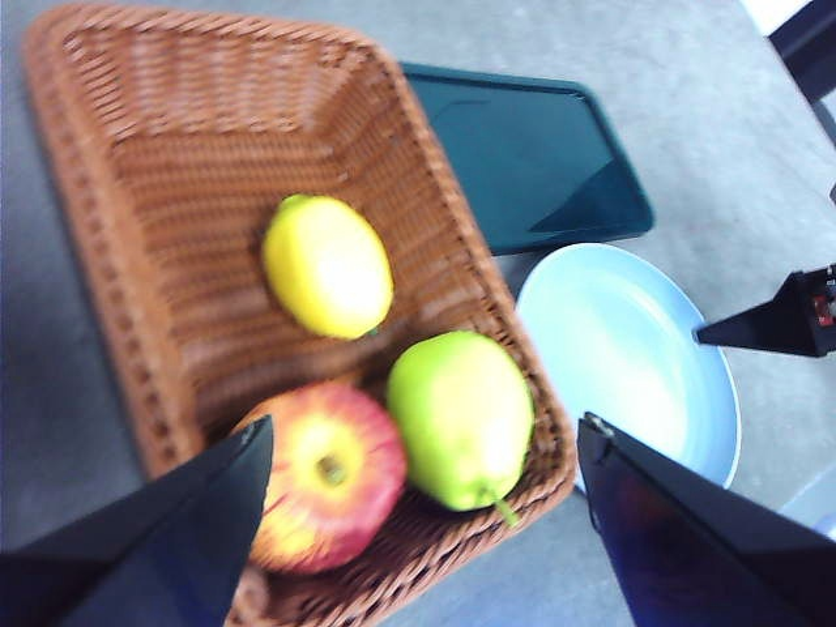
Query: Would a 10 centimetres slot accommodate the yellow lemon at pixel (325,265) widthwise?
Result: yes
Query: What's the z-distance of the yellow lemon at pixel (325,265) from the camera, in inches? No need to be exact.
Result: It's about 11 inches away.
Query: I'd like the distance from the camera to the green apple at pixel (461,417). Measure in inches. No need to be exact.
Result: Approximately 10 inches.
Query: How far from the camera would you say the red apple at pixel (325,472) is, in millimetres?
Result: Maybe 228 millimetres.
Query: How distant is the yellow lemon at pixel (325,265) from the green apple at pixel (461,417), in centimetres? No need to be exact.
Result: About 10 centimetres.
